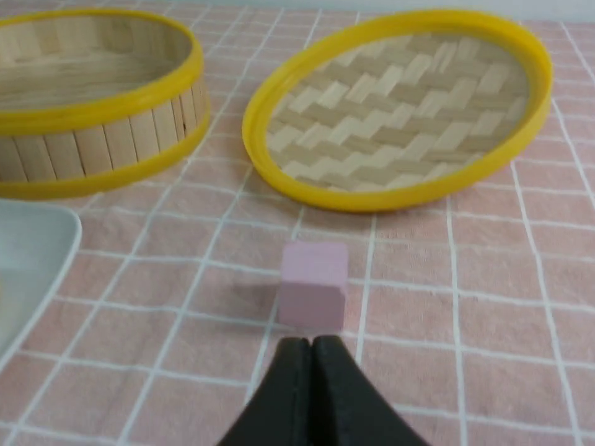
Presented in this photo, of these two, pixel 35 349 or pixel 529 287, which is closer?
pixel 35 349

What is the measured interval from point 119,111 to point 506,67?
27.8 cm

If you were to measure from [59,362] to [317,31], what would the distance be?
504 millimetres

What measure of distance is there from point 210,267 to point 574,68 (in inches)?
17.47

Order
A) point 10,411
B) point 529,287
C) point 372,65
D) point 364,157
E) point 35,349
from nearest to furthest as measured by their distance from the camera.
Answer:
1. point 10,411
2. point 35,349
3. point 529,287
4. point 364,157
5. point 372,65

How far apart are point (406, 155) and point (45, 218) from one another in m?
0.242

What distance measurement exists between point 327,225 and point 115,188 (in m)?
0.157

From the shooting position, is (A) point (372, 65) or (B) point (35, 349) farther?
(A) point (372, 65)

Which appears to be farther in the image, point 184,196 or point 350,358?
point 184,196

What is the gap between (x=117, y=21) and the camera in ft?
1.714

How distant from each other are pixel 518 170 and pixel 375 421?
38.0cm

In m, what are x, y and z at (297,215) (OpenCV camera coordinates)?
(0.000, -0.005, 0.376)

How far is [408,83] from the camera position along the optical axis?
0.460 m

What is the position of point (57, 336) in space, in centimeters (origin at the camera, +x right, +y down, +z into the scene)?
(-12.6, 5.9, 29.2)

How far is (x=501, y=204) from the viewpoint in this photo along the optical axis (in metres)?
0.387

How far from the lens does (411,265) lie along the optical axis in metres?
0.334

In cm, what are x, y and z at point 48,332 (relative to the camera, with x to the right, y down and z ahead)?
(-13.2, 5.8, 29.5)

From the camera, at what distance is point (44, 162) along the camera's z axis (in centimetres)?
37.5

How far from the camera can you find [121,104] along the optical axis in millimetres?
376

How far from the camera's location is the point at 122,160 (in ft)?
1.302

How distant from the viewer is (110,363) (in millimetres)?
278

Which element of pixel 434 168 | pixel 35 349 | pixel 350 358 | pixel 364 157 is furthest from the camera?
pixel 364 157

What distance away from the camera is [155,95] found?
15.48 inches
